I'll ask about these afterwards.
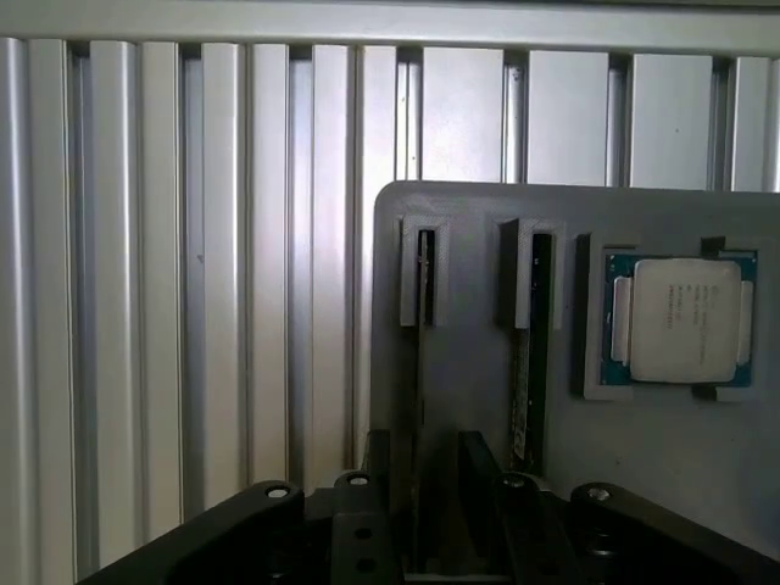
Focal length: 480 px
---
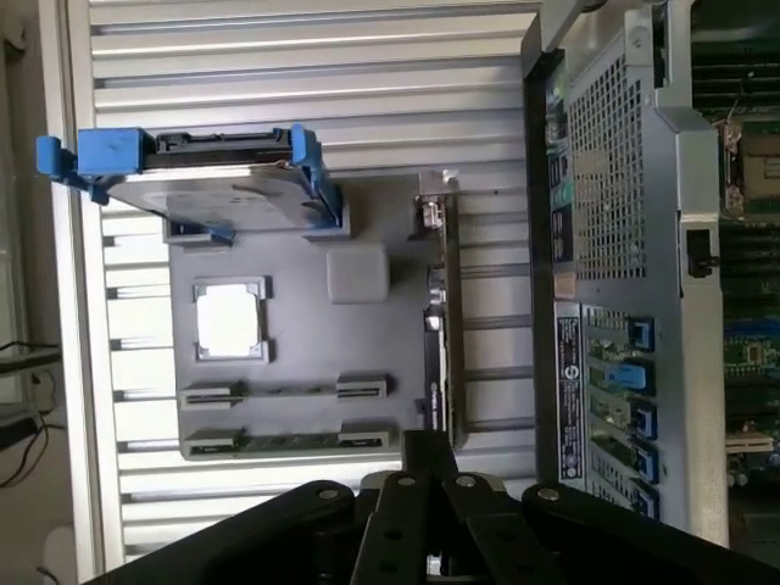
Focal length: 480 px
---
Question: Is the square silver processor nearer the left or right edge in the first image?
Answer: right

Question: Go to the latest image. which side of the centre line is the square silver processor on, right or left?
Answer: left

